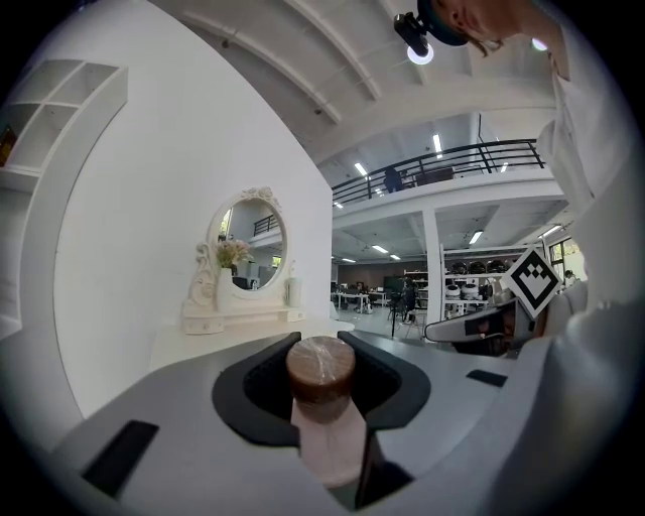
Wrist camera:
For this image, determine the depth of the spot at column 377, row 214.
~3.06 m

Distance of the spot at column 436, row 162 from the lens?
~2.46 m

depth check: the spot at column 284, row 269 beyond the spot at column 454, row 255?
No

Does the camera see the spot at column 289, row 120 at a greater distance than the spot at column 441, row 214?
Yes

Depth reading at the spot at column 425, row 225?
~2.37 m

